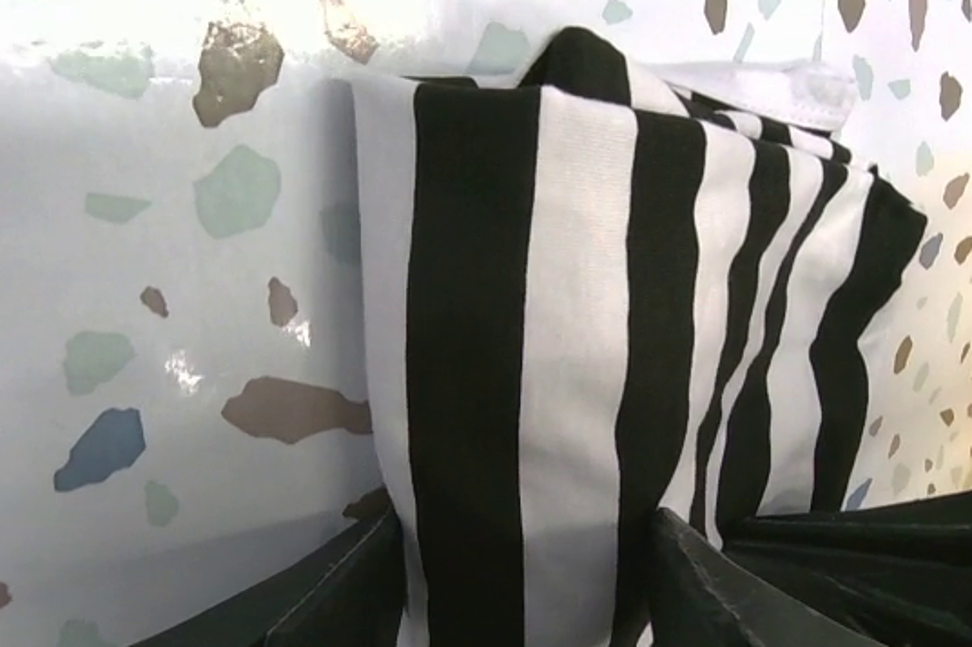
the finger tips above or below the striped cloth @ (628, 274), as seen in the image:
below
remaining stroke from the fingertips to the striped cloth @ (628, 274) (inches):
1.1
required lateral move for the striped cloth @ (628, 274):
right
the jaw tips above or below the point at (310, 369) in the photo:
below
